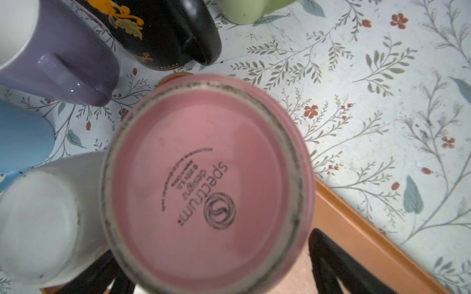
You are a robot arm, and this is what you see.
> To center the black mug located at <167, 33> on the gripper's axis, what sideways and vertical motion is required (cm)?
left: 5.1, up: 10.3
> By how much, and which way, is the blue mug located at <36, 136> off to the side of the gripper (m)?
left: 0.211
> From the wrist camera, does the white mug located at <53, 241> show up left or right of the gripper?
left
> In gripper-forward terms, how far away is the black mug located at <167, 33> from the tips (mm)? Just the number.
112
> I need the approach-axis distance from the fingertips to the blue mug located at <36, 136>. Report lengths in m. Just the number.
0.109
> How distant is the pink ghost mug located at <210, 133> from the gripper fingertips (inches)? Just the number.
2.5
